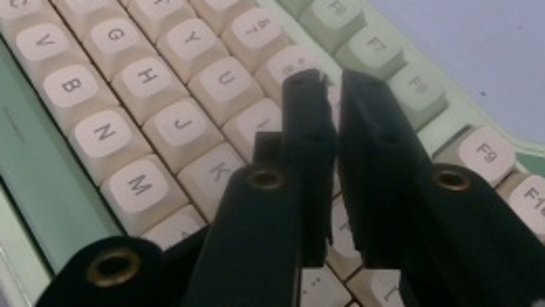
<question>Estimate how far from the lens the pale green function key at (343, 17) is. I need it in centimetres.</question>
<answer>15.3 centimetres</answer>
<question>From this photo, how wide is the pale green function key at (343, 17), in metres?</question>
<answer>0.017 metres</answer>
